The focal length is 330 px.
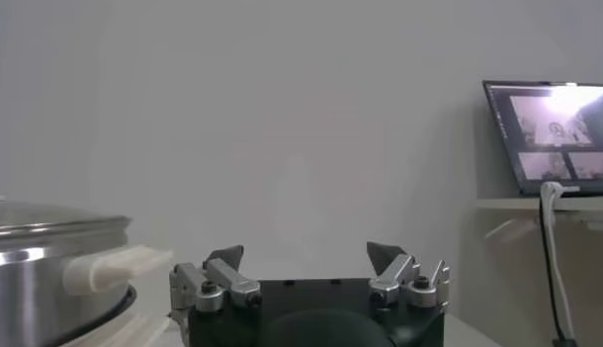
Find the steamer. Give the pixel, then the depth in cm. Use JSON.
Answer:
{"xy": [38, 275], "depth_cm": 20.0}

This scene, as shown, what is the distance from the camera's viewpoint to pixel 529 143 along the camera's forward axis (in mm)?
654

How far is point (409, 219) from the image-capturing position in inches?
27.05

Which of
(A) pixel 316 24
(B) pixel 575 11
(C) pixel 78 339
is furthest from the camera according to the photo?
(B) pixel 575 11

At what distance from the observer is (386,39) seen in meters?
0.71

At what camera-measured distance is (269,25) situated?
674mm

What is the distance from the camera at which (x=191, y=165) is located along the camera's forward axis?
2.084ft

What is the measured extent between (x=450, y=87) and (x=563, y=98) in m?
0.25

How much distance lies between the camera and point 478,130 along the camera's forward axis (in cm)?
72.5

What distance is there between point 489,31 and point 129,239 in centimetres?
89.1

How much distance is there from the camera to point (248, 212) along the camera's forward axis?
0.65m

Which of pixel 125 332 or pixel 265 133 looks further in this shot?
pixel 265 133

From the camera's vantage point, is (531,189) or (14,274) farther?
(531,189)

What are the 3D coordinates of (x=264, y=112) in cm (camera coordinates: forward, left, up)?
(66.3, 7.5, 12.4)

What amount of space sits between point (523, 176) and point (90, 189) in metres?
0.82

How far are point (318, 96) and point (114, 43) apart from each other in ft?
1.35

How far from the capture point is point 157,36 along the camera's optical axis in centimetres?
63.9

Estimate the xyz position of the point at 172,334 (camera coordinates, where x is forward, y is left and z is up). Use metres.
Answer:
(0.557, 0.226, -0.282)
